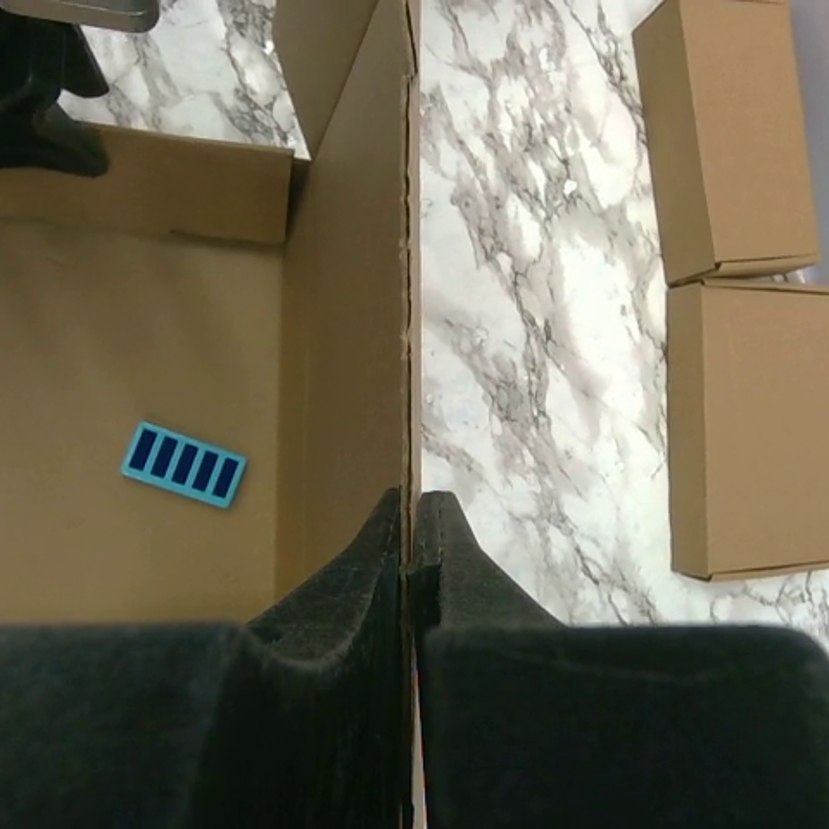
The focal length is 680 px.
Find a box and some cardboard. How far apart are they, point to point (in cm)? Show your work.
Box: at (715, 59), depth ≈ 43.7 cm
Cardboard: at (163, 292), depth ≈ 36.1 cm
Difference across the image ≈ 36.6 cm
Depth difference = 43.7 - 36.1 = 7.6 cm
Total distance = sqrt(difference across the image^2 + depth difference^2) = sqrt(36.6^2 + 7.6^2) = 37.4 cm
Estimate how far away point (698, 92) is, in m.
0.432
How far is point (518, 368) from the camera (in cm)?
44.0
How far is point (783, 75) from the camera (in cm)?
45.5
